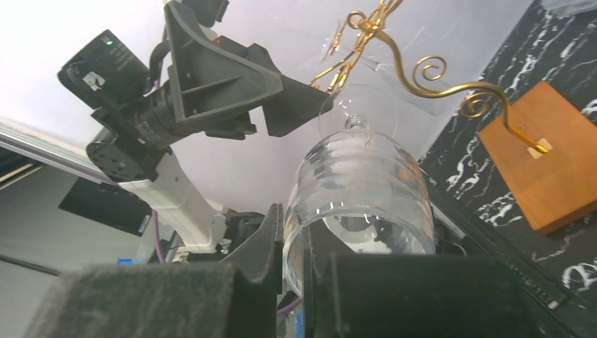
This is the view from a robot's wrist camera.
What's the z-distance of the spot at pixel 229,96 from the camera?
1. 9 inches
2. 14 inches
3. 6 inches
4. 4 inches
=> 1
Can you tell how far the spot at pixel 488,53 is from the camera?
1. 17 inches
2. 25 inches
=> 2
I'd like the distance from the camera to the spot at pixel 537,179.
1. 2 inches
2. 16 inches
3. 8 inches
4. 4 inches
=> 2
Which is closest to the camera between the spot at pixel 303,187 and the spot at pixel 68,242?
1. the spot at pixel 303,187
2. the spot at pixel 68,242
=> 1
how far away is the spot at pixel 421,153 from the camera in this shot
1. 30 inches
2. 3 inches
3. 14 inches
4. 6 inches
=> 1
Judging from the image, how far is the spot at pixel 488,53 from the spot at pixel 303,187?
1. 19 inches
2. 27 inches
3. 39 inches
=> 2
